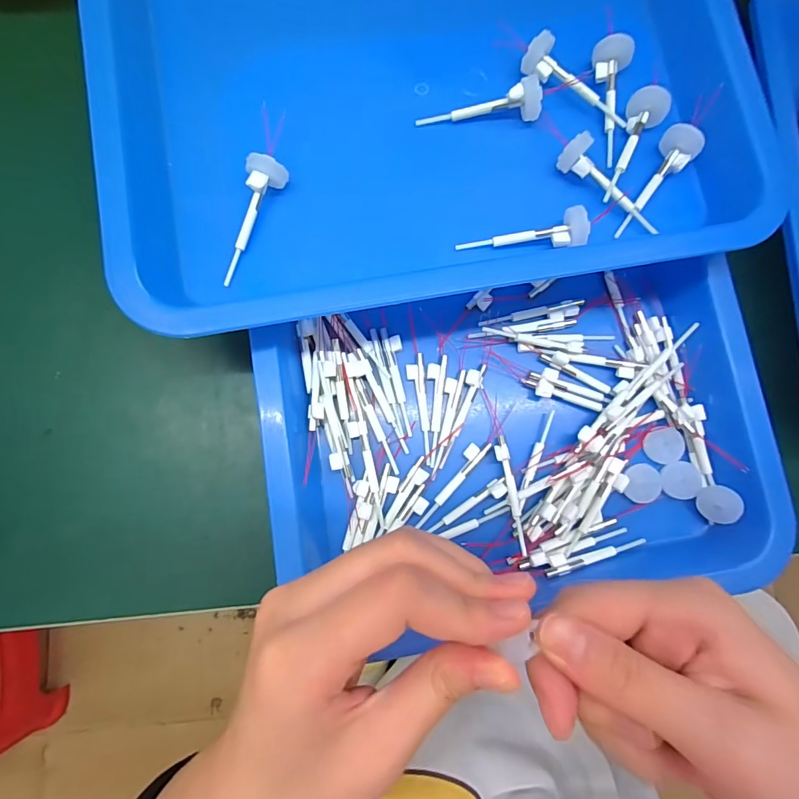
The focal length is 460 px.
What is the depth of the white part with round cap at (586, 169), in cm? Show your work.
Endpoints: (581, 132), (652, 234)
Real span ≈ 6.6 cm
Span in pixels = √((652 - 581)² + (234 - 132)²) = 124 px
Depth = focal length · real span / span in pixels = 460 · 6.6 / 124 = 24.5 cm
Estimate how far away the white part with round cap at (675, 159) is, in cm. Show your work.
Endpoints: (705, 139), (614, 234)
Real span ≈ 7.0 cm
Span in pixels = √((705 - 614)² + (234 - 139)²) = 132 px
Depth = focal length · real span / span in pixels = 460 · 7.0 / 132 = 24.4 cm
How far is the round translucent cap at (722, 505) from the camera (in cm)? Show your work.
Endpoints: (695, 505), (744, 505)
Real span ≈ 2.7 cm
Span in pixels = 744 - 695 = 49 px
Depth = focal length · real span / span in pixels = 460 · 2.7 / 49 = 25.3 cm
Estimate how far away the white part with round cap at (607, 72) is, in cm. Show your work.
Endpoints: (631, 37), (607, 167)
Real span ≈ 7.2 cm
Span in pixels = √((631 - 607)² + (167 - 37)²) = 132 px
Depth = focal length · real span / span in pixels = 460 · 7.2 / 132 = 25.1 cm
